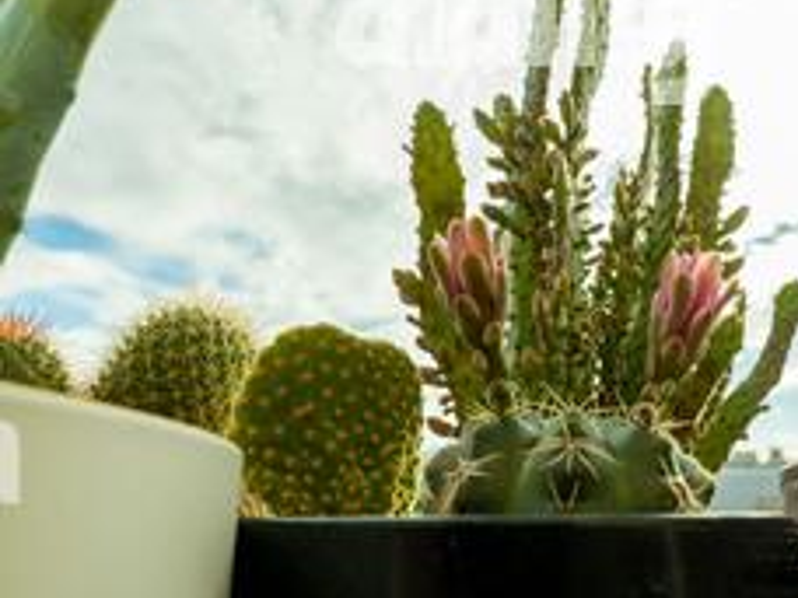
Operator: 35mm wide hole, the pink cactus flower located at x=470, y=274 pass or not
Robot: Yes
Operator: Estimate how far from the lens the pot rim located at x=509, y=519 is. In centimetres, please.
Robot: 42.7cm
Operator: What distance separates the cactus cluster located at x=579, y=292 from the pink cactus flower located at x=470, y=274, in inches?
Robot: 2.0in
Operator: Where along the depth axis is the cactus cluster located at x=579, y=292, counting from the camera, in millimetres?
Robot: 548mm
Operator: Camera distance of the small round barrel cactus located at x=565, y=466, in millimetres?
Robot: 479mm
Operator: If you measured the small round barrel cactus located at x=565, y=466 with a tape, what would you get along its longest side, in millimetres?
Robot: 72mm
